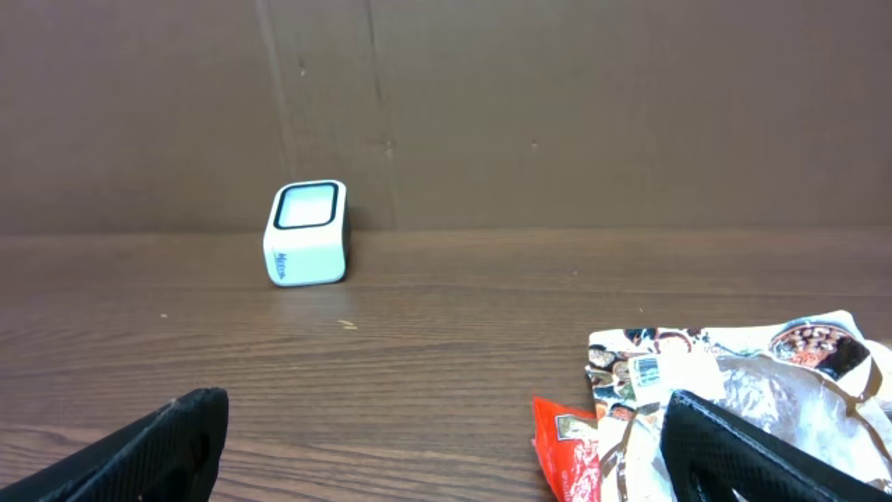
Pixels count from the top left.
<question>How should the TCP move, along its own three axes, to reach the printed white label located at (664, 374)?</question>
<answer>You'd move 13.4 centimetres right, 11.1 centimetres down and 14.6 centimetres forward.</answer>
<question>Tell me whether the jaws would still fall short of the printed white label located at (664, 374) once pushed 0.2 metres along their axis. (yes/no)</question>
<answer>No.</answer>
